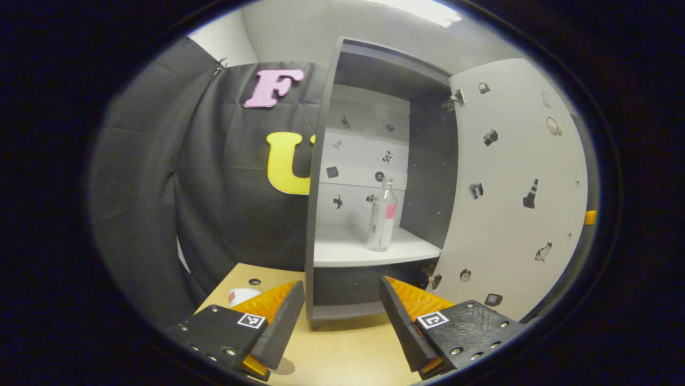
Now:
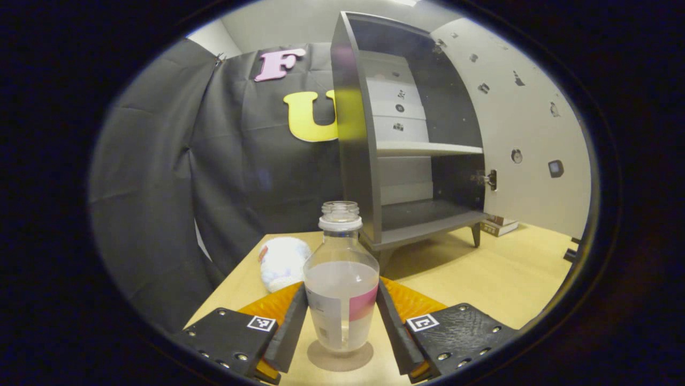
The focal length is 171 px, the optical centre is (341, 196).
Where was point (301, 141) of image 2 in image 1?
[277, 190]
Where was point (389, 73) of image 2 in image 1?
[382, 125]
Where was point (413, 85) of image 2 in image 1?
[406, 145]
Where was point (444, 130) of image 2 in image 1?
[417, 212]
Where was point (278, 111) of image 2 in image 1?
[259, 151]
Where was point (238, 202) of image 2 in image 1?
[215, 233]
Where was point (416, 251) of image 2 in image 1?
hidden
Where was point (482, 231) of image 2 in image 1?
hidden
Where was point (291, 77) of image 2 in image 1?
[282, 108]
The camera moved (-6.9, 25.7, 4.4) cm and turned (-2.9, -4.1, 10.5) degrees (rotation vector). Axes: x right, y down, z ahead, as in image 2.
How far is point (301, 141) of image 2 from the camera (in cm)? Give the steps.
In image 1: (277, 190)
Lens distortion: too large to triangulate
Estimated depth ≈ 71.3 cm
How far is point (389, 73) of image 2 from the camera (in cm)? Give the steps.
In image 1: (382, 125)
Lens distortion: too large to triangulate
Estimated depth ≈ 56.2 cm
